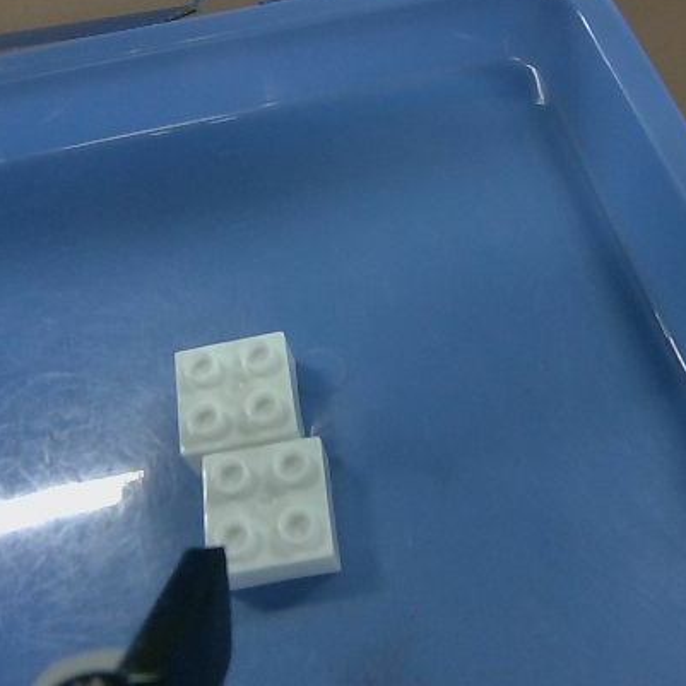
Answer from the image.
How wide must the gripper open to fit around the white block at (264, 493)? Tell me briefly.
32 mm wide.

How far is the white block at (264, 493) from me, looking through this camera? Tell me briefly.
207 mm, roughly.

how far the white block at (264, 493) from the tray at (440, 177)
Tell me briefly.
It's about 130 mm.

